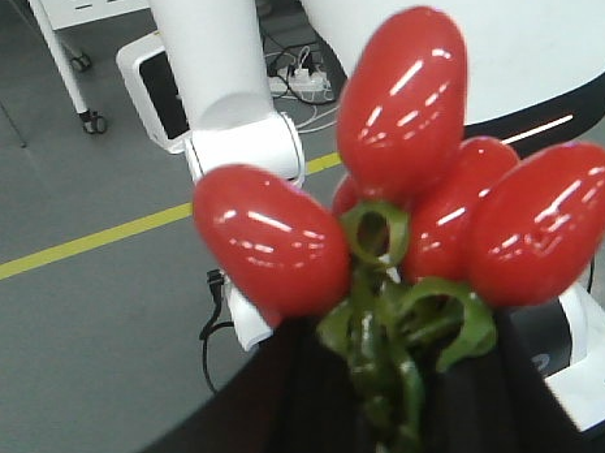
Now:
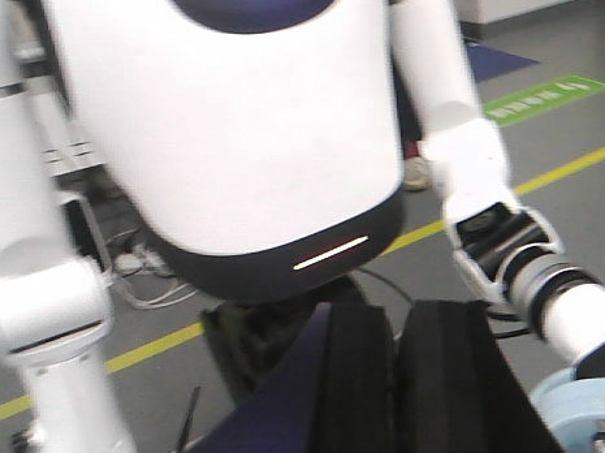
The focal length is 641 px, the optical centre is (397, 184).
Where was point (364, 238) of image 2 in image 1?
[572, 116]
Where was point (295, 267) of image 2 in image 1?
[503, 142]
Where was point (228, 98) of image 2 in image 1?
out of view
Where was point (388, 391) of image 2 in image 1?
on the gripper
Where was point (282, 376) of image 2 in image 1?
on the gripper
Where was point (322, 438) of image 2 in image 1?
on the gripper
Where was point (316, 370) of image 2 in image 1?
on the gripper
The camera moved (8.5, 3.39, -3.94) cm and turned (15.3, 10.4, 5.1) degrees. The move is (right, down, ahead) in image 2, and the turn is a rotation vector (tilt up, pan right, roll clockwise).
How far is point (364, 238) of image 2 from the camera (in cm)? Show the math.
Same point in image 1: (572, 116)
Lens distortion: small
Corrected for the turn = (572, 116) rotated by (-15.3, -10.4, -5.1) degrees = (453, 278)
Parallax in x = 453 - 364 = 89 px
Pixels from centre = 453 - 397 = 56 px
Depth = (focal length * move right - pixels from centre * move ahead) / parallax = (641 * 8.5 - 56 * (-3.94)) / 89 = (5448.5 - (-220.64)) / 89 = 5669.14 / 89 = 63.7 cm
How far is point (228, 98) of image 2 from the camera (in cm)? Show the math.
Same point in image 1: out of view, so can't triangulate
Depth ≈ 51.7 cm
